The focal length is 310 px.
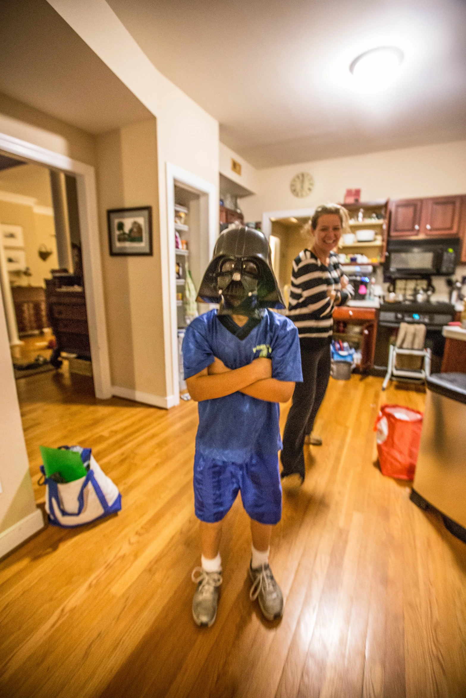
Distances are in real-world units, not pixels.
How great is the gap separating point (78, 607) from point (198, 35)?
301 centimetres

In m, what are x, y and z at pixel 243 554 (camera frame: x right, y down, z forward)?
(0.04, 0.88, 1.32)

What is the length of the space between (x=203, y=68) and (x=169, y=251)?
1305mm

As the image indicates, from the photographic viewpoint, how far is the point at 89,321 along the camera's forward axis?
114 inches

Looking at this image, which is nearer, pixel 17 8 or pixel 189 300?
pixel 17 8

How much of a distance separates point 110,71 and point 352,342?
362 centimetres

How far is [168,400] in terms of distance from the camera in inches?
107

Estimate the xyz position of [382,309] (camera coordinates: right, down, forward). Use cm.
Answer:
(179, -47, 366)

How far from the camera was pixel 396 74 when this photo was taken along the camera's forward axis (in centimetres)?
230

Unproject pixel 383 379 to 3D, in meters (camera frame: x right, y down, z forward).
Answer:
(1.83, 0.37, 3.72)

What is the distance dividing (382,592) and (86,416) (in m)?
2.34

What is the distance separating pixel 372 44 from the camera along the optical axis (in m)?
2.00

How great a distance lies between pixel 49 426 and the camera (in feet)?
7.89

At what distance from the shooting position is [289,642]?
0.99 m

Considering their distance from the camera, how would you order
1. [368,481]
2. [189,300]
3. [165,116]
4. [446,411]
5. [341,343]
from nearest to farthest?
[446,411]
[368,481]
[165,116]
[189,300]
[341,343]

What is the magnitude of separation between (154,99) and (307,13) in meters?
1.12

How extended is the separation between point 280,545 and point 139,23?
9.65 feet

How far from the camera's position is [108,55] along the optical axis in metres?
1.80

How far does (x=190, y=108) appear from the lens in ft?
8.60

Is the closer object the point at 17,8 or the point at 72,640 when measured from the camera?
the point at 72,640

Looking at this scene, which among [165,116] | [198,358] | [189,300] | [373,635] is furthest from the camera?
[189,300]

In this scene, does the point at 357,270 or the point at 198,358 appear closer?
the point at 198,358

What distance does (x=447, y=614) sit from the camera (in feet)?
3.56
